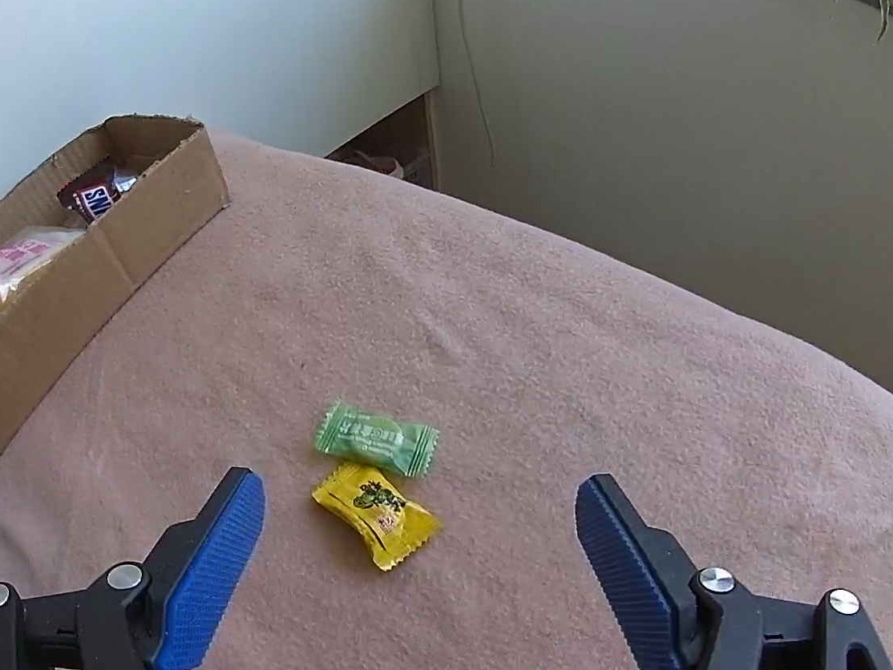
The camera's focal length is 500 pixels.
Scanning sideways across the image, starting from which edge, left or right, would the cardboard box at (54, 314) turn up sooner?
left
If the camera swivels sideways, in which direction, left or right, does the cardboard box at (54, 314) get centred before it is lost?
left
